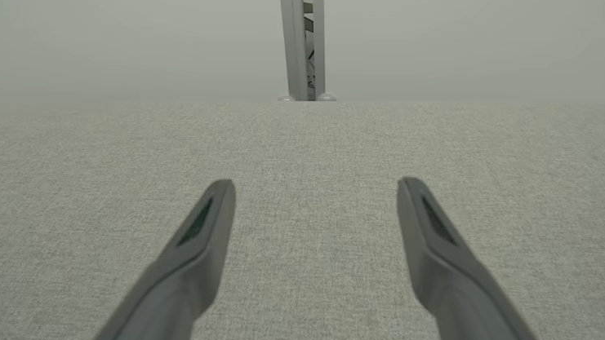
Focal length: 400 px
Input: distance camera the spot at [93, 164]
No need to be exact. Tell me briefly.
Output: That's 0.33 metres.
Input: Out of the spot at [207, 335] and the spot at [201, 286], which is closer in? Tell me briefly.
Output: The spot at [201, 286], it seems.
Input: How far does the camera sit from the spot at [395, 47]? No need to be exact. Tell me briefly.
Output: Close to 0.65 metres.
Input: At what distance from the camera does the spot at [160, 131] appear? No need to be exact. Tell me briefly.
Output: Its depth is about 0.37 metres.
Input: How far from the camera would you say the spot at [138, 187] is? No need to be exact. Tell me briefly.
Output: About 0.30 metres.
